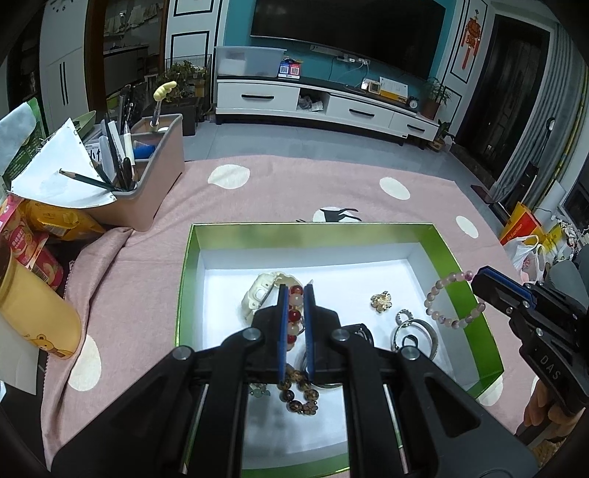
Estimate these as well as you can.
The range from the camera to point [162, 210] is 286 mm.
Of point [247, 102] and point [358, 250], the one nearer the lens is point [358, 250].
Going straight from point [247, 354] to point [473, 187] covers 2451 mm.
Looking through the camera, point [467, 142] is about 2099 mm away.
